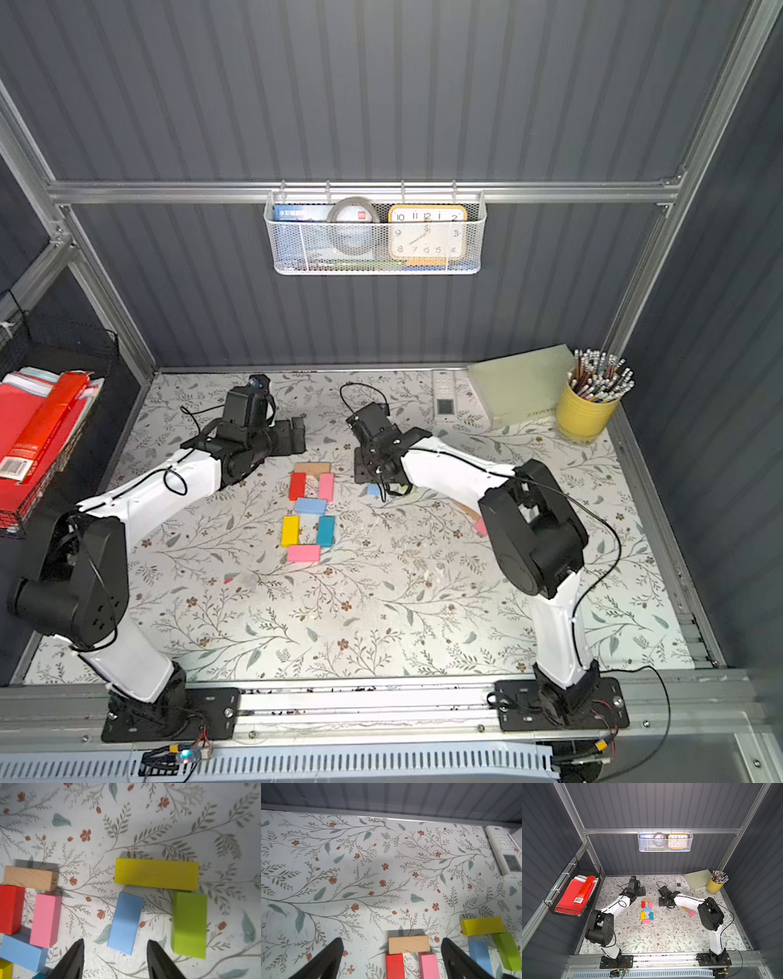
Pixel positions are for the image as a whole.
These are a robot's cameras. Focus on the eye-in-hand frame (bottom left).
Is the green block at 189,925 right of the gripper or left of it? right
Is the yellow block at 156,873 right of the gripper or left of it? right
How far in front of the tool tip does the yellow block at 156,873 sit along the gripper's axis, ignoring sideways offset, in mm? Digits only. 64
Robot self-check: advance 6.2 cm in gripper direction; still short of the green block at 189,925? No
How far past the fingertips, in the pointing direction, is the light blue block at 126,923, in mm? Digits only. 43
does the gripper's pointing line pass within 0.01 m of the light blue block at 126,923 No
